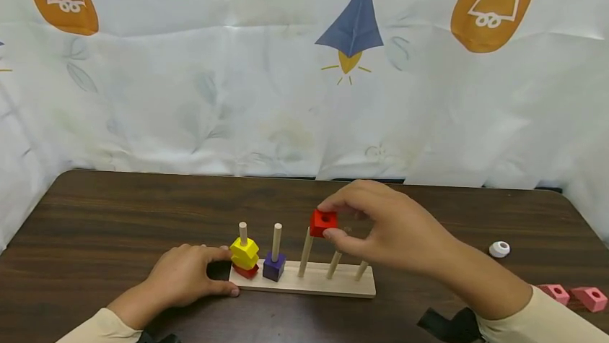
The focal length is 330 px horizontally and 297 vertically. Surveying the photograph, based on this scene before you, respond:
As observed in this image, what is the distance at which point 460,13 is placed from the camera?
0.456 m

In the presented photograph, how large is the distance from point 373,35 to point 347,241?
1.050 ft

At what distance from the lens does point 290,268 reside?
51.7 centimetres

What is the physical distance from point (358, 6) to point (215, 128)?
1.045 feet

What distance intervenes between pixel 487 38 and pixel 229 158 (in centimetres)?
44.8

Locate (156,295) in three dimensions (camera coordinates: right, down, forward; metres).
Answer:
(-0.180, 0.168, 0.387)

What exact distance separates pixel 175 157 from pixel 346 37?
388 millimetres

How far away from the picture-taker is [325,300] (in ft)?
1.657

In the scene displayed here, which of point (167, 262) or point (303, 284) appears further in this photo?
point (303, 284)

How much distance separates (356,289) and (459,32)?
41.6 centimetres

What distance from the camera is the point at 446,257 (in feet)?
1.054

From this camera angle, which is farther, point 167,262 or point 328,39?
point 328,39

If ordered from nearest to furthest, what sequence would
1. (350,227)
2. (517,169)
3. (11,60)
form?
(350,227)
(11,60)
(517,169)

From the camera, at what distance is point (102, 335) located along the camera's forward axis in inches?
13.44

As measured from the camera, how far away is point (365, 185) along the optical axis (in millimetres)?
365

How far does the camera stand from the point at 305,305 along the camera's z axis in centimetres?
49.6

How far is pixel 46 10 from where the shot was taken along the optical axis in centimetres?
41.1

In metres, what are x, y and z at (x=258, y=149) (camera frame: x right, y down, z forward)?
(-0.090, -0.047, 0.644)

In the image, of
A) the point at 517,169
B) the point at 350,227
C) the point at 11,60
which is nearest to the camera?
the point at 350,227

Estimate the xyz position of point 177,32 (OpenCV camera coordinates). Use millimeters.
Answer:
(-177, -216, 450)

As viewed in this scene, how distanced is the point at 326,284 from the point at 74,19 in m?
0.545

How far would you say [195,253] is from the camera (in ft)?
1.479

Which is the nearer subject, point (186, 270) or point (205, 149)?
point (186, 270)
